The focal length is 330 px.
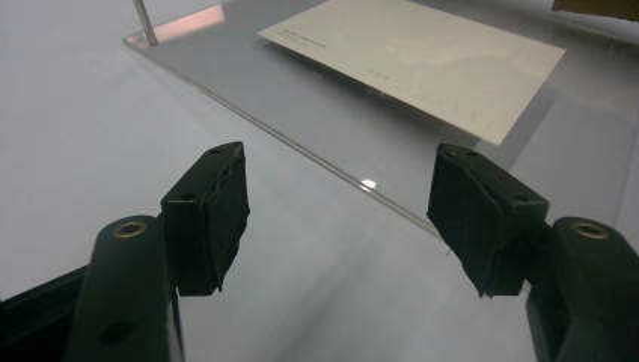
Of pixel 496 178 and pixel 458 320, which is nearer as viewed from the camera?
pixel 496 178

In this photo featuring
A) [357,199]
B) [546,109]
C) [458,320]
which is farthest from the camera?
[546,109]

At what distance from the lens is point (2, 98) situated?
7.55 inches

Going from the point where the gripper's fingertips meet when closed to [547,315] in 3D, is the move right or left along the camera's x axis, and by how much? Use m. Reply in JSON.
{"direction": "right", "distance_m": 0.041}

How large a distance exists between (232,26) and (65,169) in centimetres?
16.7

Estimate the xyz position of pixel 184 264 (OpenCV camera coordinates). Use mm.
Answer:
(-32, 20, 77)

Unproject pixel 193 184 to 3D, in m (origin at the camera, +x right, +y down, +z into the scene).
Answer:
(-0.031, 0.001, 0.081)

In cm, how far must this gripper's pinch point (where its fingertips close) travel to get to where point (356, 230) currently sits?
6.4

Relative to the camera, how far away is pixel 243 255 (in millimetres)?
149

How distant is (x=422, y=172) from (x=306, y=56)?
12.8 cm

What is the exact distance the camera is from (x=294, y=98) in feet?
0.716

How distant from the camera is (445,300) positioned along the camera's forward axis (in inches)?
5.72

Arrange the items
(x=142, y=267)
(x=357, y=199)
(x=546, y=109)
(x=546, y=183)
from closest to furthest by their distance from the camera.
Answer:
(x=142, y=267) < (x=357, y=199) < (x=546, y=183) < (x=546, y=109)

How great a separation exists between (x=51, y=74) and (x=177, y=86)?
79 millimetres

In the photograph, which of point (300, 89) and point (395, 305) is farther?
point (300, 89)

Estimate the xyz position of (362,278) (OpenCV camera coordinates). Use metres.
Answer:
(0.019, 0.044, 0.148)

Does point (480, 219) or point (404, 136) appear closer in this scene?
point (480, 219)

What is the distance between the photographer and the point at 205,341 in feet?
0.413

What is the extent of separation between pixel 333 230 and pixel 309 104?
3.67 inches

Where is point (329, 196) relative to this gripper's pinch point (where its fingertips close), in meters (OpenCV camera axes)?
(0.000, 0.013, 0.066)

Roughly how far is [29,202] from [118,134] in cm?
5.3

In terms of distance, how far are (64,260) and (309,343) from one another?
0.362 ft

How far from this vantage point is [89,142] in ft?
0.588

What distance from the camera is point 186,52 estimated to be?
23.8 cm

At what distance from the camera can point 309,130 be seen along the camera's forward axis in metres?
0.202

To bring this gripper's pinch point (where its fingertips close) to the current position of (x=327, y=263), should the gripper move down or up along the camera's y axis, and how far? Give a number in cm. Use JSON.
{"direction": "down", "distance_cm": 4.2}

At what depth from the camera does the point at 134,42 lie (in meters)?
0.236
